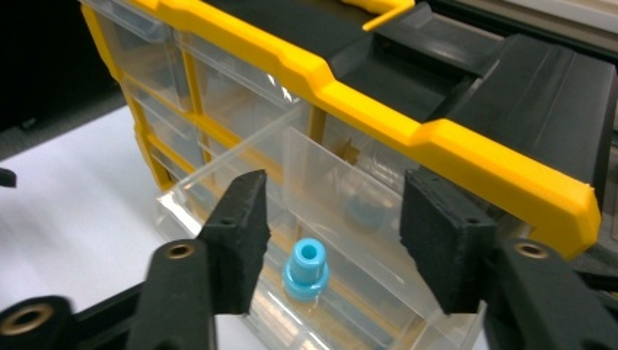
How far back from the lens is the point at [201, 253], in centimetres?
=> About 6.6 centimetres from the camera.
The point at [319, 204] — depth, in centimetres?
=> Roughly 18.2 centimetres from the viewpoint.
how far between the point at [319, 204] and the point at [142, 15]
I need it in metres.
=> Roughly 0.181 metres in a straight line.
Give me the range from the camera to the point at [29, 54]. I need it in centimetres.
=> The depth is 112.5 centimetres.
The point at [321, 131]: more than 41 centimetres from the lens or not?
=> no
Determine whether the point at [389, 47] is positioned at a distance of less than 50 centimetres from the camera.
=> yes
